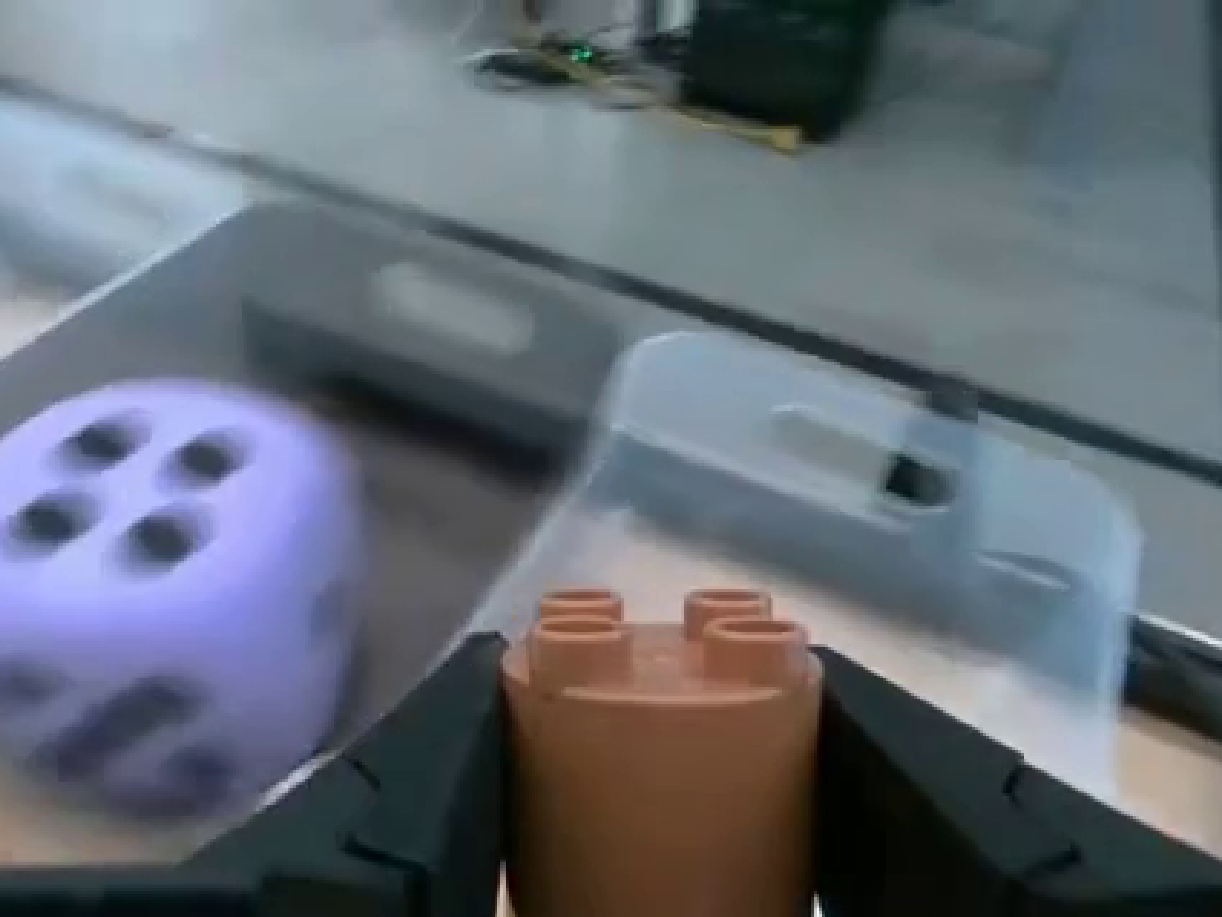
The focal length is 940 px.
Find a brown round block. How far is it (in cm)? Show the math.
Pixel: (662, 708)
Opposite edges: (513, 812), (809, 812)
Apparent size = 809 − 513 = 296 px
Actual size ≈ 2.7 cm
Distance from the camera = focal length × actual size / apparent size = 940 × 2.7 / 296 = 8.6 cm
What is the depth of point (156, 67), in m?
2.558
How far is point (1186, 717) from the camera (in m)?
0.283
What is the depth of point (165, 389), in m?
0.234
